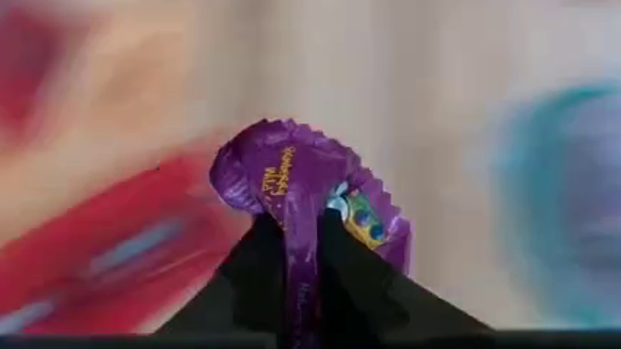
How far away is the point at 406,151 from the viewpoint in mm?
265

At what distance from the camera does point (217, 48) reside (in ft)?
0.74

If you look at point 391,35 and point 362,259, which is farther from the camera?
point 391,35

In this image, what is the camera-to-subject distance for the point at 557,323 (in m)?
0.29

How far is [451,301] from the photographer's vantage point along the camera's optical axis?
0.26 metres

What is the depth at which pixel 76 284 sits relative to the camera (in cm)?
18.0

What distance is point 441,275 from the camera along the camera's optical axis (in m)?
0.26

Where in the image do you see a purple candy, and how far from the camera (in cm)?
(295, 188), 9.7 cm

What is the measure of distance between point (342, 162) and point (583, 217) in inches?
10.64

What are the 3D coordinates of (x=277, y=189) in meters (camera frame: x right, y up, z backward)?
(-0.007, -0.003, -0.097)

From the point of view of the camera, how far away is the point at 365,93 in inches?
10.24

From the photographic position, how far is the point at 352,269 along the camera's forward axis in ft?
0.26

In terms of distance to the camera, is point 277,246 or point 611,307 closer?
point 277,246

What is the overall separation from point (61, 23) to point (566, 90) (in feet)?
1.02

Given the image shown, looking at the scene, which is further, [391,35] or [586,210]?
[586,210]

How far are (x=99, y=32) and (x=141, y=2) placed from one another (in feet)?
0.09

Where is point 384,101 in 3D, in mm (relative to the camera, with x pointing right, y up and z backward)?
(40, 40, -265)

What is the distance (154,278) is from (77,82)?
9.1cm
